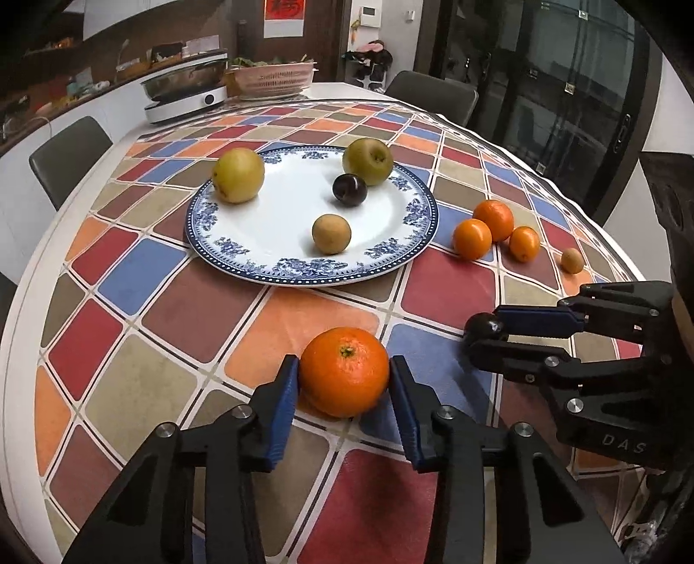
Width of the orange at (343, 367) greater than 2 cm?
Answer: yes
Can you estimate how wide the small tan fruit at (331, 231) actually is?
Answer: about 2.5 cm
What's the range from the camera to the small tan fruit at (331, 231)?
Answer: about 16.6 cm
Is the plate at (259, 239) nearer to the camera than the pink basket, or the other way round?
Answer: the plate
